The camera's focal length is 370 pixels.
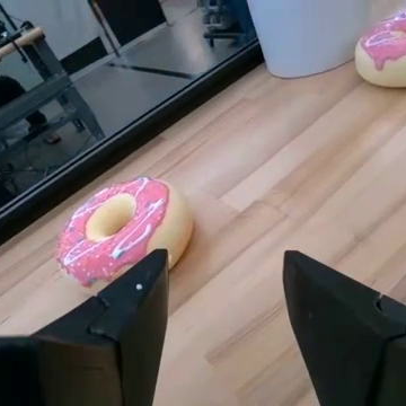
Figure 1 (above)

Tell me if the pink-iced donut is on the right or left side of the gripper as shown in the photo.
left
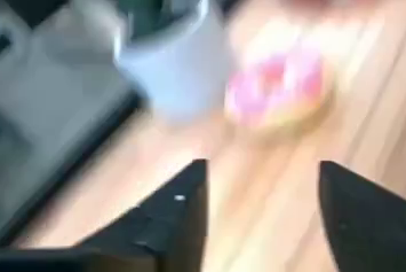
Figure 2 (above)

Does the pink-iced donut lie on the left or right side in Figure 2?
right
